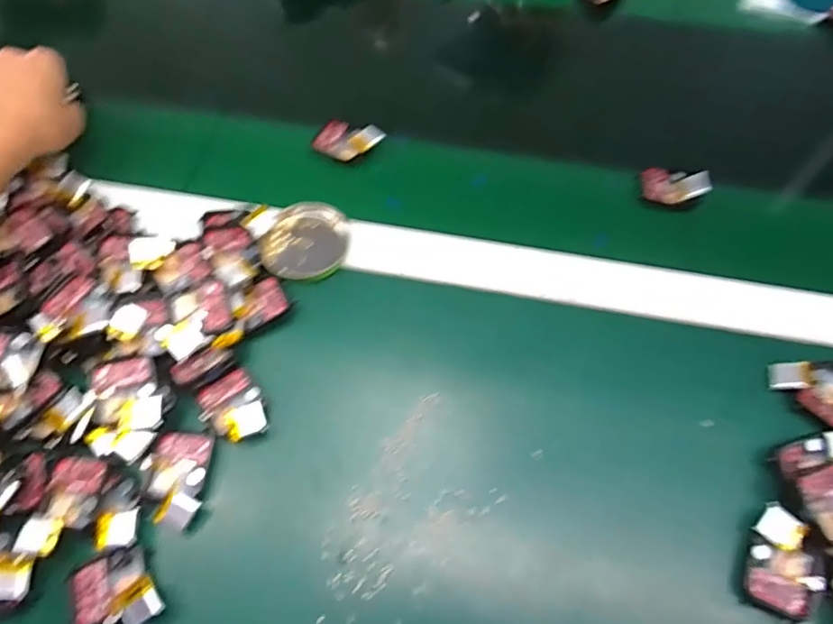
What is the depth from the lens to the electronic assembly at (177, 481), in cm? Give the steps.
Edges: (179, 432), (180, 531)
Physical span across the view ≈ 6.2 cm
Span in the image = √((180 - 179)² + (531 - 432)²) = 99 px
Focal length ≈ 550 px
Distance from the camera = focal length · physical span / span in the image = 550 · 6.2 / 99 = 34.4 cm
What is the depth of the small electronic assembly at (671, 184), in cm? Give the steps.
Edges: (639, 184), (712, 188)
Physical span across the view ≈ 5.9 cm
Span in the image = √((712 - 639)² + (188 - 184)²) = 73 px
Distance from the camera = focal length · physical span / span in the image = 550 · 5.9 / 73 = 44.5 cm
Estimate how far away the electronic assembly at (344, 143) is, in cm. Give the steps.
Edges: (316, 135), (378, 144)
Physical span across the view ≈ 5.4 cm
Span in the image = √((378 - 316)² + (144 - 135)²) = 63 px
Distance from the camera = focal length · physical span / span in the image = 550 · 5.4 / 63 = 47.1 cm
